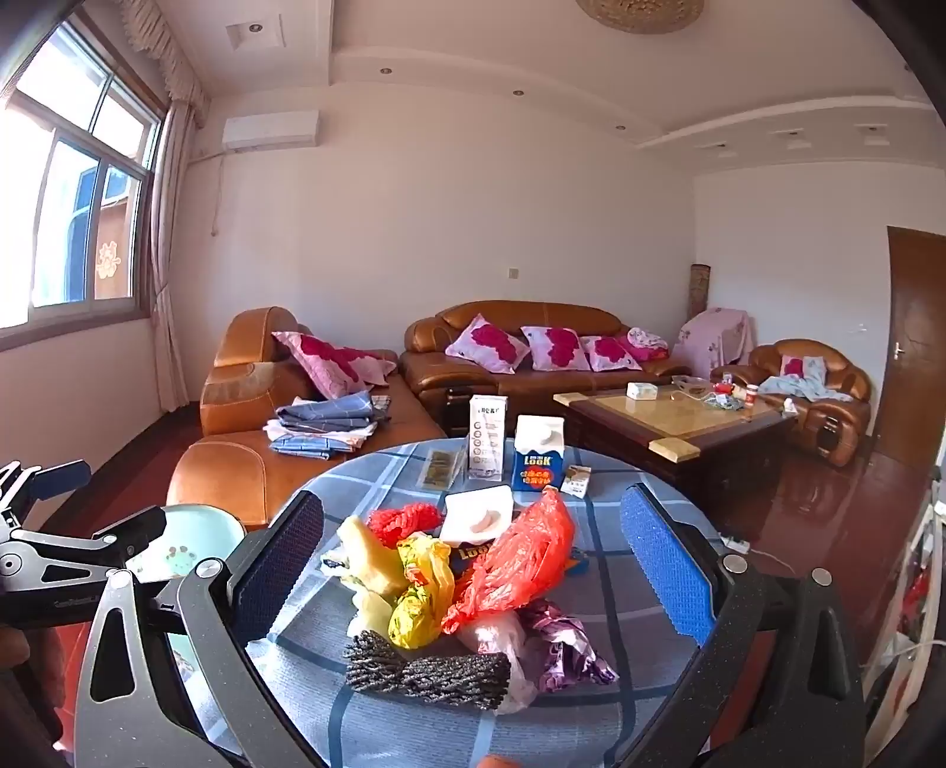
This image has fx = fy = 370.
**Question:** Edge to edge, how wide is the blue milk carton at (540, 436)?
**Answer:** Approximately 72 mm

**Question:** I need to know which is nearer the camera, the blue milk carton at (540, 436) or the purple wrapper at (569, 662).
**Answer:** The purple wrapper

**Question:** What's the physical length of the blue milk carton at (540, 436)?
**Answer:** Approximately 112 mm

